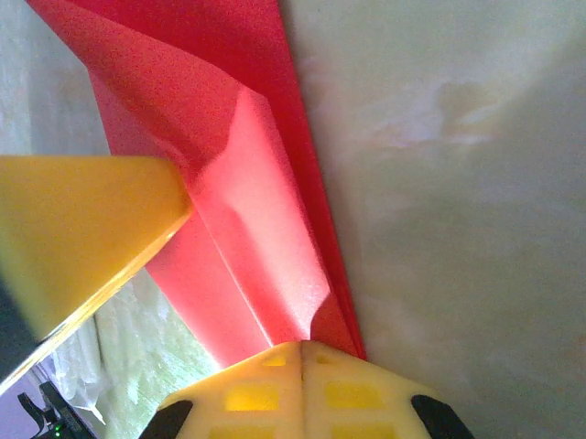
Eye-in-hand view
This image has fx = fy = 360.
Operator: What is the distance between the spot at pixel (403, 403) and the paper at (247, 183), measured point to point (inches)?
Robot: Approximately 2.2 inches.
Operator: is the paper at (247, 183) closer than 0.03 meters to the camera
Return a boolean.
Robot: False
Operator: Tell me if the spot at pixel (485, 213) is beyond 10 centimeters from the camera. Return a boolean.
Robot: False
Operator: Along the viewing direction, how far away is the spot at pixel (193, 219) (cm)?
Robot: Approximately 10.9 centimeters.
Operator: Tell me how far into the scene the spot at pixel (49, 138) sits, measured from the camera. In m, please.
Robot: Approximately 0.181 meters.
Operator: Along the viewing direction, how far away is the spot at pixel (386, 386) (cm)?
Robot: Approximately 6.7 centimeters.
